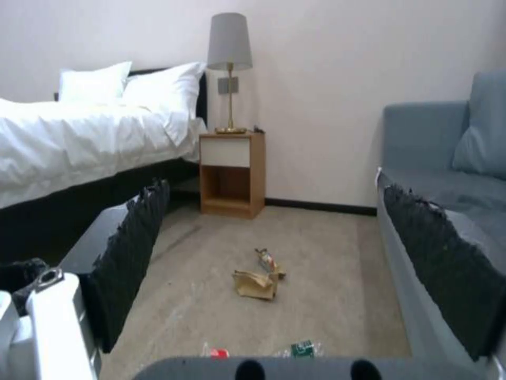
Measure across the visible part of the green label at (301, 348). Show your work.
Real span ≈ 5.8 cm
Endpoints: (291, 348), (313, 348)
Apparent span = 313 − 291 = 22 px
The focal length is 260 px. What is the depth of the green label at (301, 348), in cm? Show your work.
Distance from the camera = focal length × real span / apparent span = 260 × 5.8 / 22 = 68.5 cm
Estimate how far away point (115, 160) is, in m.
1.175
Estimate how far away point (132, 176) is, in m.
1.333
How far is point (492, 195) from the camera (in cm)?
82.5
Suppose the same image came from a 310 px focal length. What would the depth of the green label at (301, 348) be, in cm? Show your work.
Distance from the camera = focal length × real span / apparent span = 310 × 5.8 / 22 = 81.7 cm
